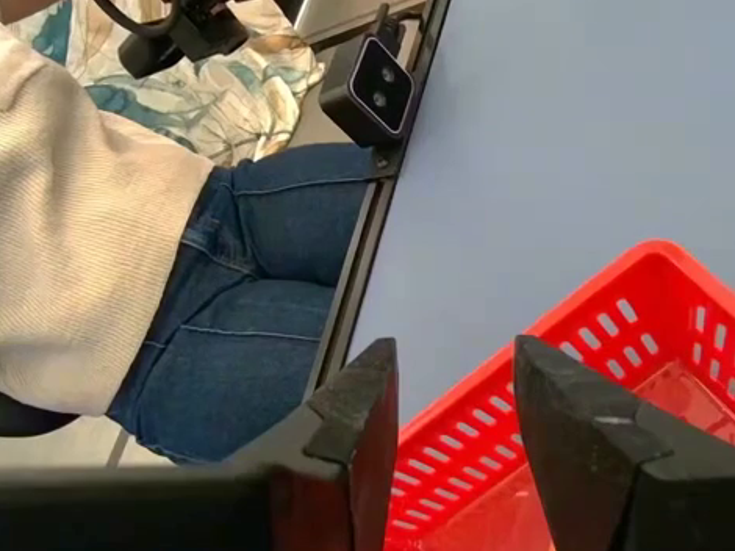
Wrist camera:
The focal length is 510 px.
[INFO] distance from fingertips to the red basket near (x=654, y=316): 85 mm.
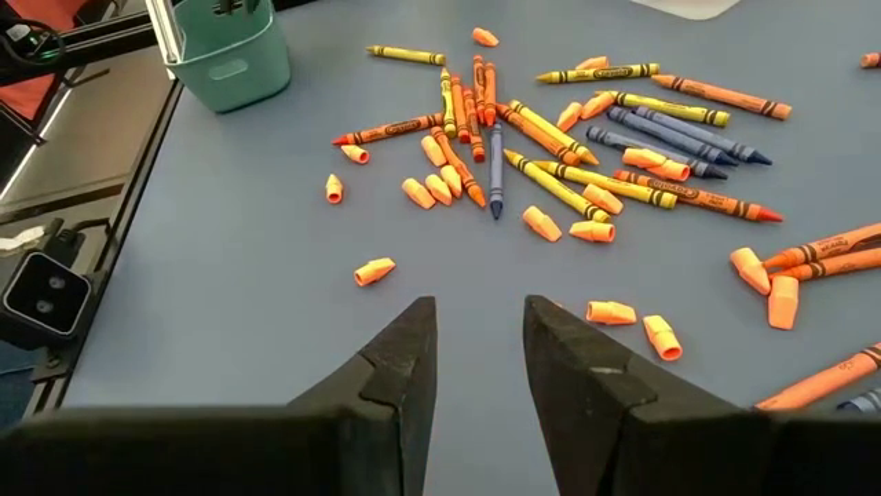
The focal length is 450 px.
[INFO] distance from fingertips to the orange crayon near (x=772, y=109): 299 mm.
